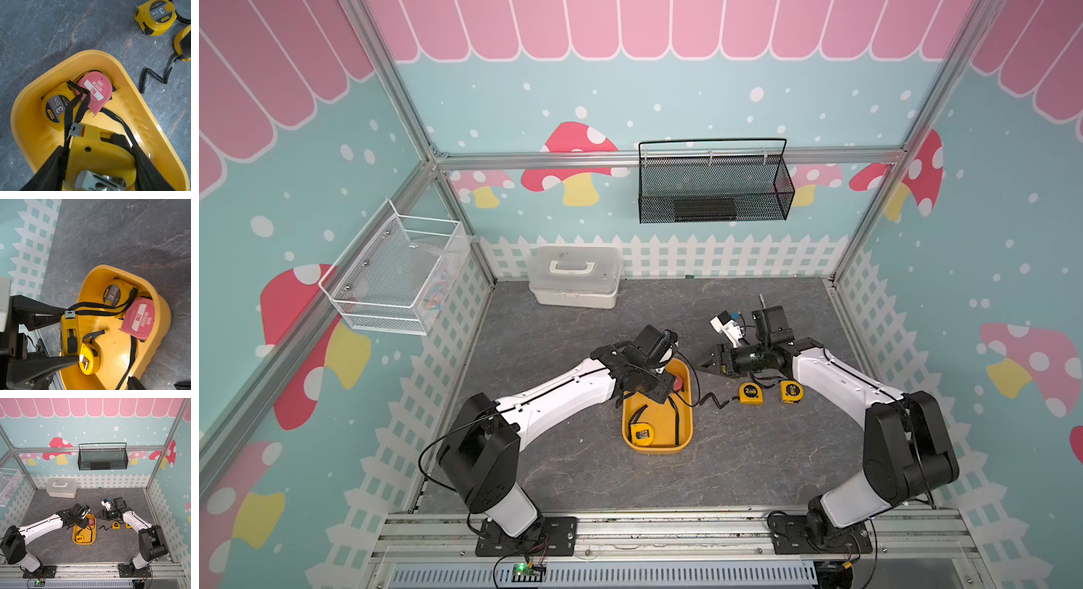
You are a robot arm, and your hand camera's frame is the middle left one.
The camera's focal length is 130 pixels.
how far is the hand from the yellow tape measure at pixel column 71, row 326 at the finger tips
Distance from the claw tips to the yellow tape measure at pixel column 71, row 326 is estimated at 8.3 cm.
